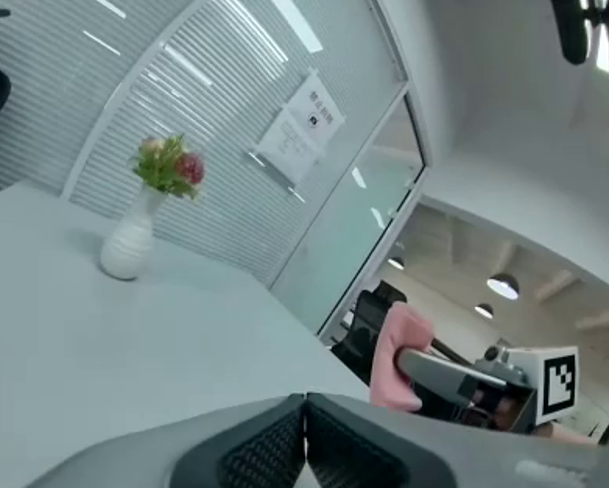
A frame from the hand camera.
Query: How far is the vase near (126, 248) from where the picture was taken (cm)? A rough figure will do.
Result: Approx. 42cm.
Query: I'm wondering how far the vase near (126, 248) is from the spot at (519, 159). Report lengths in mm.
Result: Approx. 3139mm.
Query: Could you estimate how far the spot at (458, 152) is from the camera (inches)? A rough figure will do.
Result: Approx. 91in.
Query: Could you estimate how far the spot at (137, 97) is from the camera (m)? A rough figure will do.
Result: Approx. 0.66m.
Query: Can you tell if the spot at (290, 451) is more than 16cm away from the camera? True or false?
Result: False.
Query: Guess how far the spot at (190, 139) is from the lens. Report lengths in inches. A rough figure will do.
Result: Approx. 33in.
